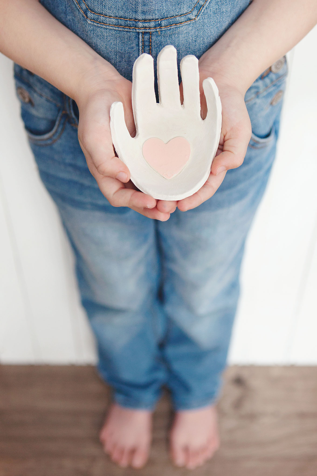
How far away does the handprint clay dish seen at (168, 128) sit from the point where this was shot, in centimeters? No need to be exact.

40

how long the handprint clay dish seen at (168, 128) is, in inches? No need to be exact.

5

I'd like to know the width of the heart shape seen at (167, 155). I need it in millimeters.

39

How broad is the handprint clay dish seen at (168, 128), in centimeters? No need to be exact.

9

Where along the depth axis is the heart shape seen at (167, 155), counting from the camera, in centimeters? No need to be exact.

40

